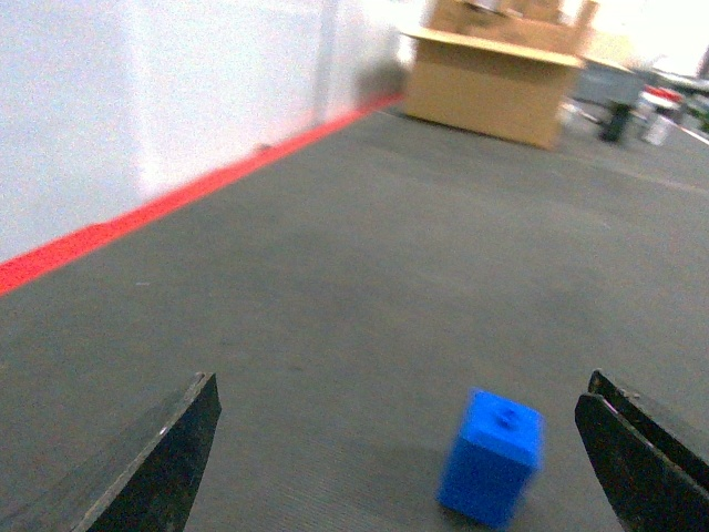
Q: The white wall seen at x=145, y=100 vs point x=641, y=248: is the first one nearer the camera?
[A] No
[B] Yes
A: B
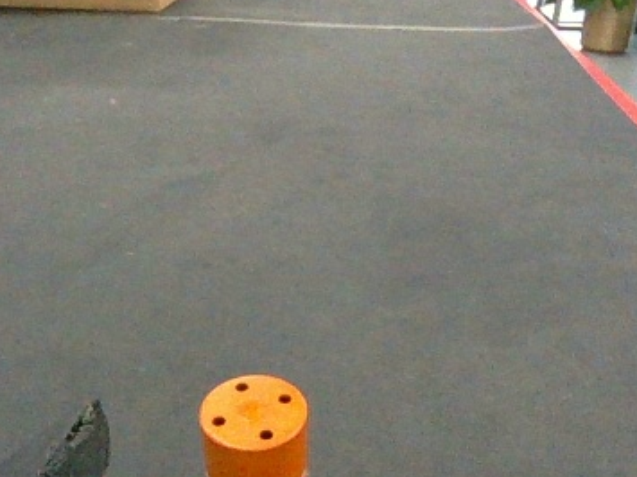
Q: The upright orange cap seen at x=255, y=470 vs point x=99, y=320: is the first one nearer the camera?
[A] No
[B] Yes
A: B
